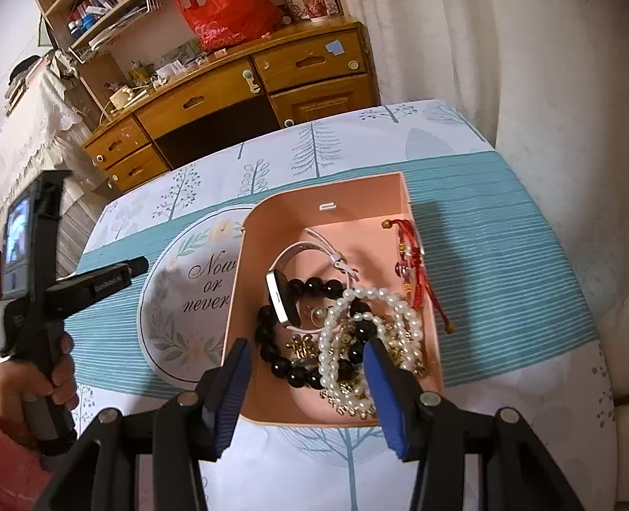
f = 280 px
sensor-to-surface at (105,84) distance: 0.905 meters
measured depth of the surface at (431,159): 0.281 meters
distance from the surface at (105,84) to the surface at (476,251): 1.604 meters
